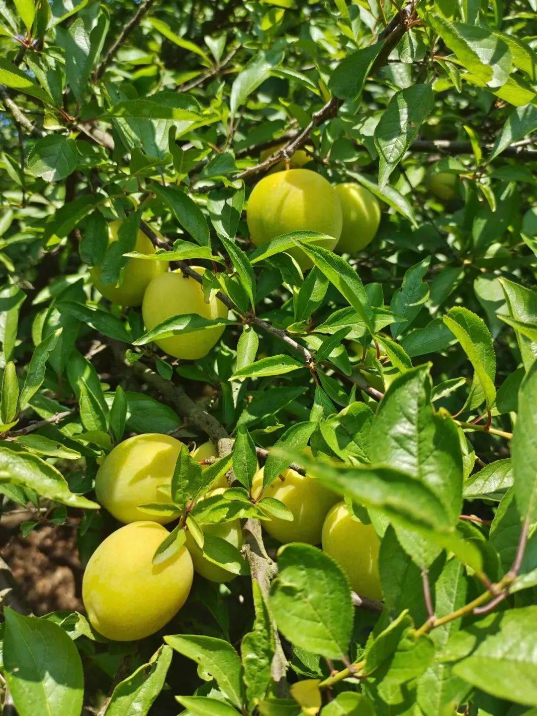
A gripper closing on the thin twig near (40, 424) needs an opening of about 0.3 centimeters.
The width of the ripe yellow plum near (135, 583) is 4.4 centimeters.
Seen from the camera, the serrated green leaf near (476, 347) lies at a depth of 32.4 centimeters.
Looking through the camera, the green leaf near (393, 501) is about 21.7 centimeters away.
